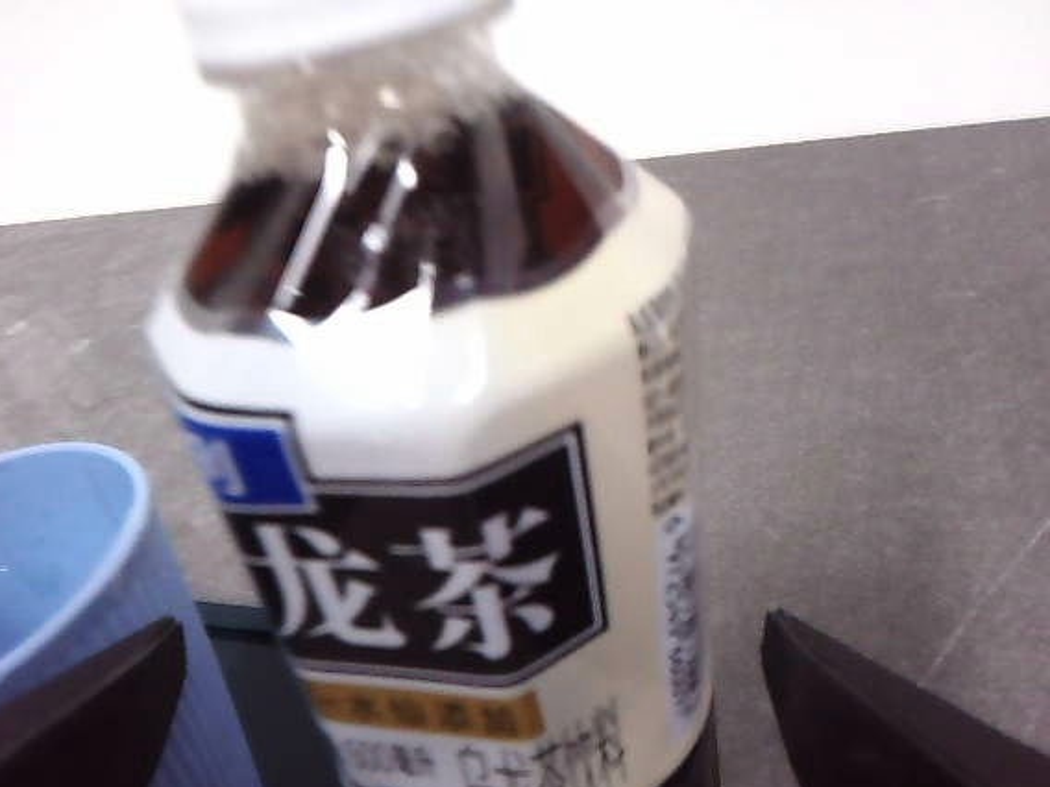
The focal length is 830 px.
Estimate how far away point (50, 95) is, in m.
0.650
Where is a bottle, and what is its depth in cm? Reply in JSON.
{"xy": [415, 337], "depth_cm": 7.2}
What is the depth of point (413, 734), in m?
0.096
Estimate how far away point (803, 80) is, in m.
0.520
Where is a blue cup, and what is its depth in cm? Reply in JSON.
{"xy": [21, 562], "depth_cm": 20.2}
